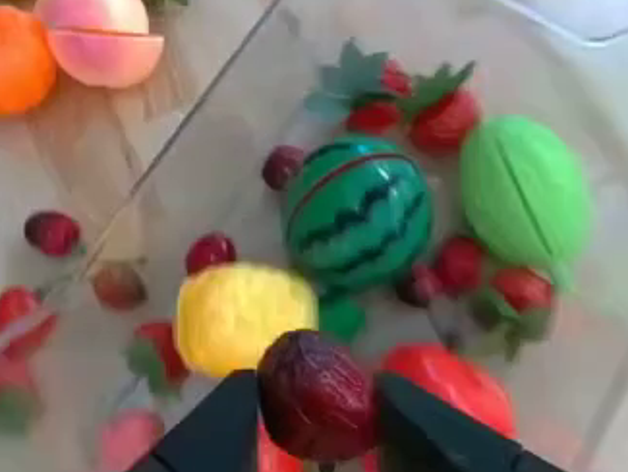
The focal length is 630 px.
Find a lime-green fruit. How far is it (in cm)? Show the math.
Position in the image: (528, 204)
Edges: (526, 118), (526, 264)
Apparent size = 264 - 118 = 146 px
Actual size ~ 6.0 cm
Distance from the camera = focal length * actual size / apparent size = 630 * 6.0 / 146 = 25.9 cm
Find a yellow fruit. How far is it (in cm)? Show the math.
Position in the image: (244, 302)
Edges: (176, 320), (315, 320)
Apparent size = 315 - 176 = 139 px
Actual size ~ 5.4 cm
Distance from the camera = focal length * actual size / apparent size = 630 * 5.4 / 139 = 24.5 cm
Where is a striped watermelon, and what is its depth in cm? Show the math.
Position in the image: (356, 215)
Edges: (357, 136), (357, 289)
Apparent size = 289 - 136 = 153 px
Actual size ~ 5.9 cm
Distance from the camera = focal length * actual size / apparent size = 630 * 5.9 / 153 = 24.3 cm
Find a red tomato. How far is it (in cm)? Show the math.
Position in the image: (424, 362)
Edges: (396, 349), (513, 413)
Apparent size = sqrt((513 - 396)**2 + (413 - 349)**2) = 133 px
Actual size ~ 4.8 cm
Distance from the camera = focal length * actual size / apparent size = 630 * 4.8 / 133 = 22.7 cm
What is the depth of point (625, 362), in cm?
28.1
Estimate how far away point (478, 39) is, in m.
0.322
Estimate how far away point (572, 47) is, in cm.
32.1
